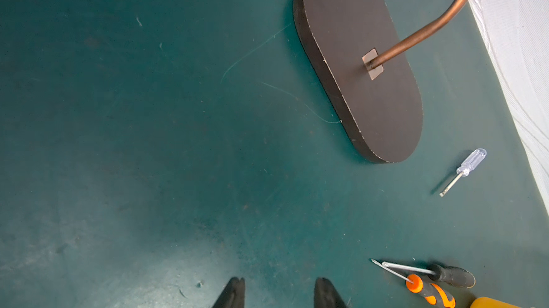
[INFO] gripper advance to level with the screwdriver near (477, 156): 0.26 m
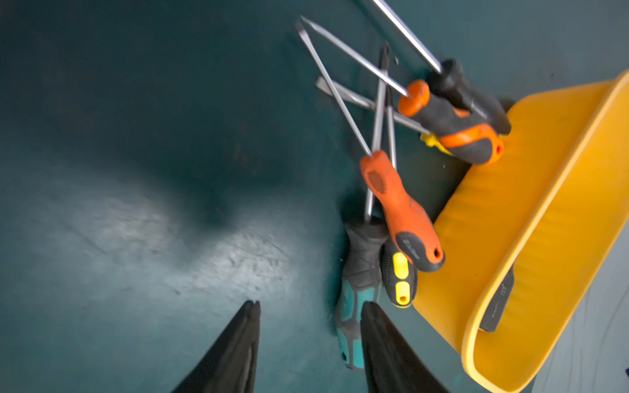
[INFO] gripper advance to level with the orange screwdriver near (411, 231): 0.04 m
